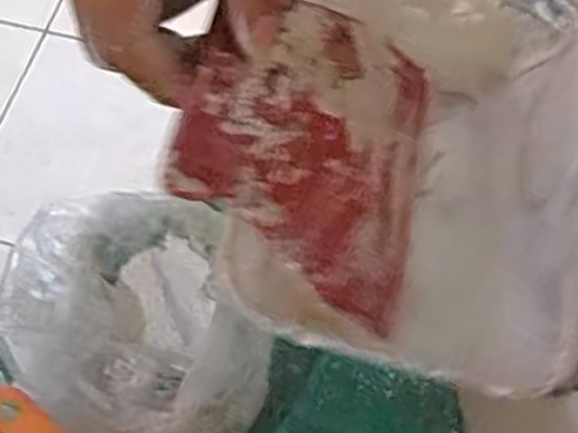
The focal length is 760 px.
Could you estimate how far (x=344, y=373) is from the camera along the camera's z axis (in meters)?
0.537

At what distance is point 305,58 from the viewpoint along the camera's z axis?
0.275 m

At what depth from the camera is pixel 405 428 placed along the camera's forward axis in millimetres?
521

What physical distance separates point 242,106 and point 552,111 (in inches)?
4.90

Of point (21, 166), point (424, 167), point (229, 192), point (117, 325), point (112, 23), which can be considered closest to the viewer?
point (112, 23)

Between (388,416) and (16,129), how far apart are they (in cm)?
61.0

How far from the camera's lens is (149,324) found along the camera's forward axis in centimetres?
55.1

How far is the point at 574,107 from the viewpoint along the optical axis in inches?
11.11

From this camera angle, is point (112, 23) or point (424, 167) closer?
point (112, 23)

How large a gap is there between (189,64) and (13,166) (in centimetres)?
72.9

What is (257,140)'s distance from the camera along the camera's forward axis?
0.819 feet

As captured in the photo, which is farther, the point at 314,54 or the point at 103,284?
the point at 103,284

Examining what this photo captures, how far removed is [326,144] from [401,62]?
0.062 m

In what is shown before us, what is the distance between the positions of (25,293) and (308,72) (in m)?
0.335

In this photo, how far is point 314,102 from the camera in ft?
0.894

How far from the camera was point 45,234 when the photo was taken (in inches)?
21.55

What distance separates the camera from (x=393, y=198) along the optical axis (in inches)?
11.53

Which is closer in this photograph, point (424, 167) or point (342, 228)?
point (342, 228)

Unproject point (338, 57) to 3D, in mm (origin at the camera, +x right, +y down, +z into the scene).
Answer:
(19, -60, 288)

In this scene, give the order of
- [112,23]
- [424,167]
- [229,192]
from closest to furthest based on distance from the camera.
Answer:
1. [112,23]
2. [229,192]
3. [424,167]

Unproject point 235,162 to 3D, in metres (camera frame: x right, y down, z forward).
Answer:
(-0.017, -0.017, 0.242)

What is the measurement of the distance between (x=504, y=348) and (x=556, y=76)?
0.371ft

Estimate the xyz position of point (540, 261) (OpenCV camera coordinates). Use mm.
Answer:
(86, 15, 263)
